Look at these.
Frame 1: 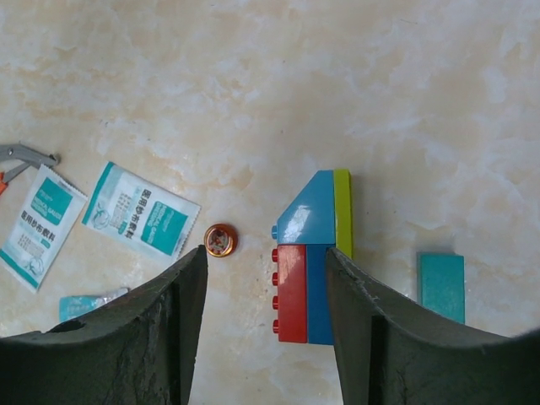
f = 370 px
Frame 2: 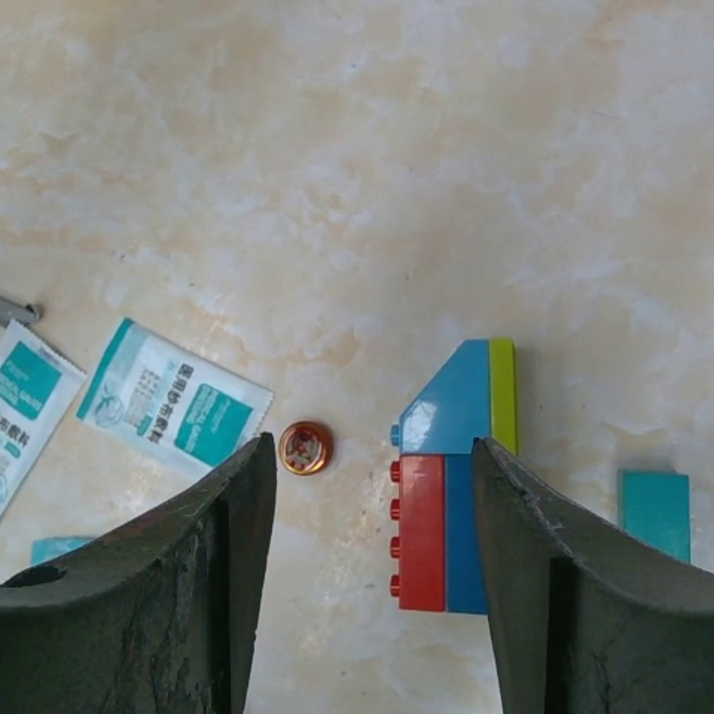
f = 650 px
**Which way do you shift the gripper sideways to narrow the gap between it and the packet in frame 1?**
left

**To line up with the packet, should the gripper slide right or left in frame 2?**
left

